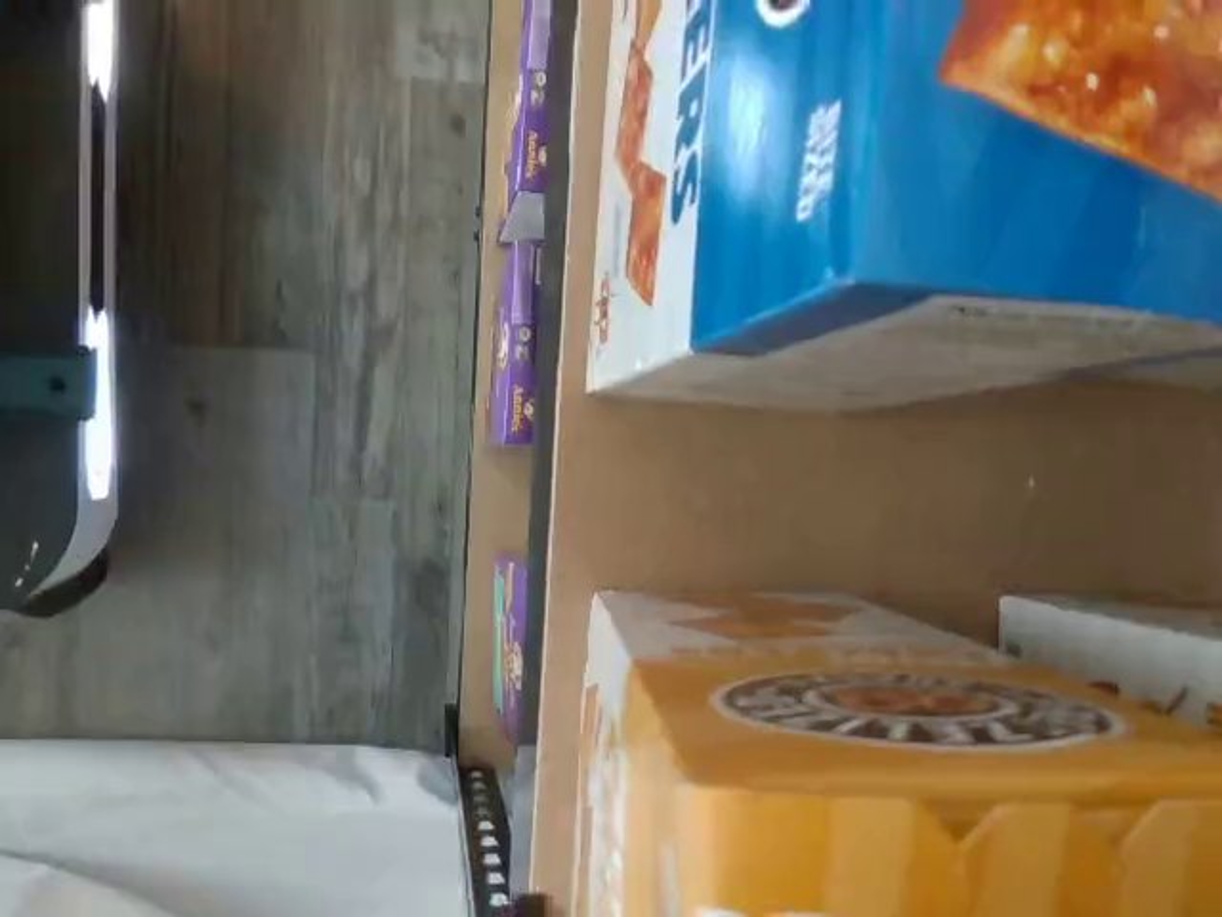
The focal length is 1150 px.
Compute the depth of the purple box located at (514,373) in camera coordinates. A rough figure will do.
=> 789 mm
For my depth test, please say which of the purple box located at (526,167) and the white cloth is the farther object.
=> the white cloth
